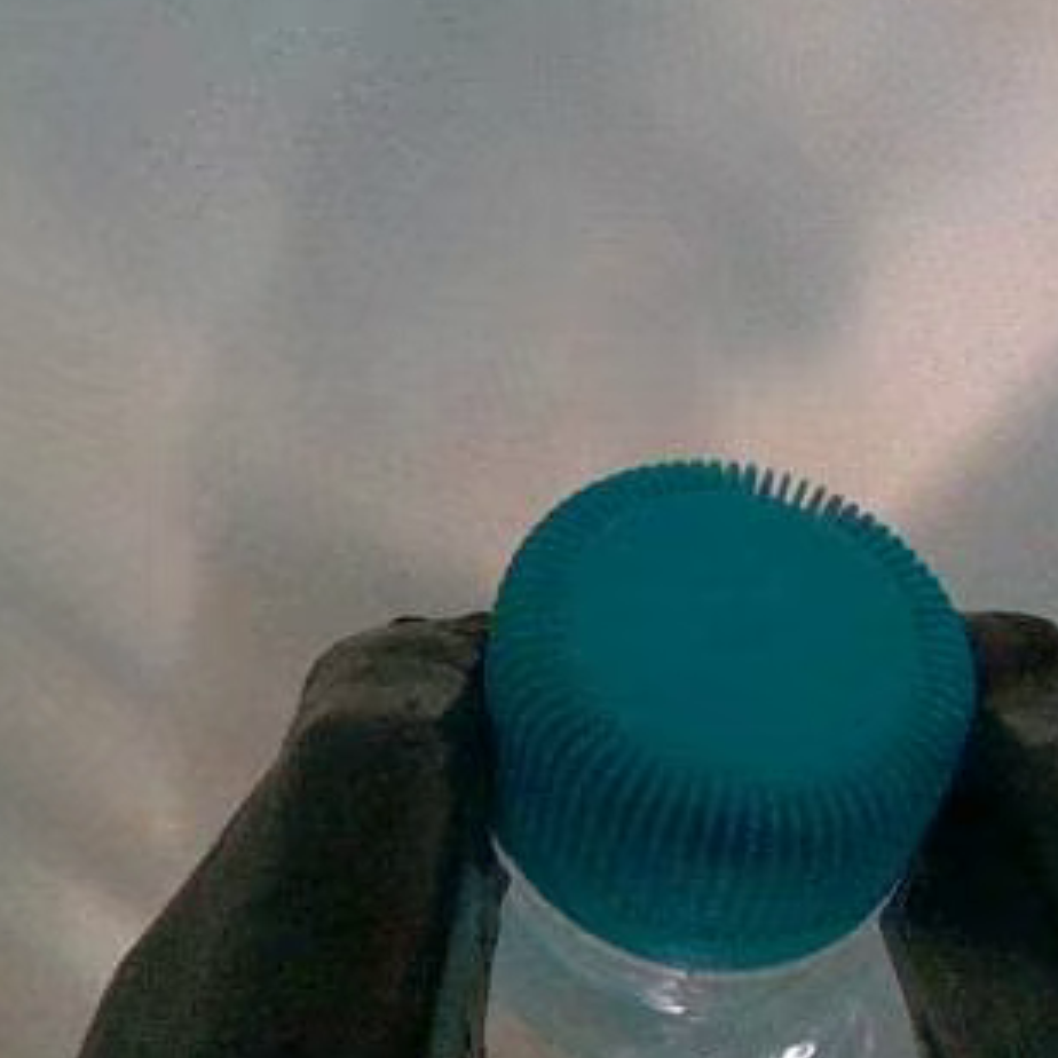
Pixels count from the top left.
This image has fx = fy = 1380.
Can I get the width of the blue cap, in centimetres? Use a full sentence.
To grasp the blue cap, the gripper must open about 2.8 cm.
How far from the camera would you say the blue cap is, in centimetres? Use a full sentence.
Looking through the camera, the blue cap is about 8.0 cm away.
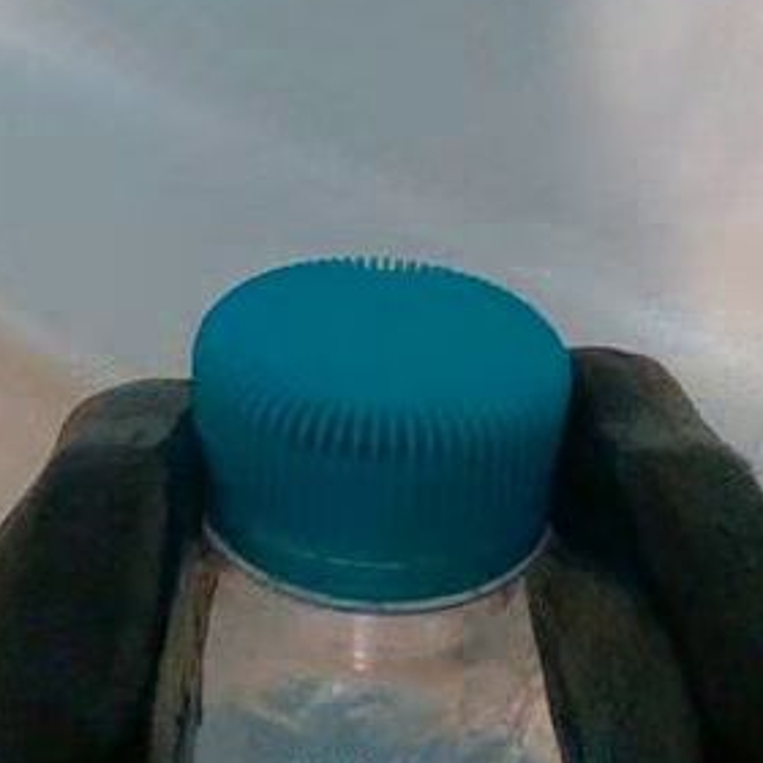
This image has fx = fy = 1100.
How far from the camera would you say the bottle is, in centimetres? Use a full sentence.
Looking through the camera, the bottle is about 7.5 cm away.
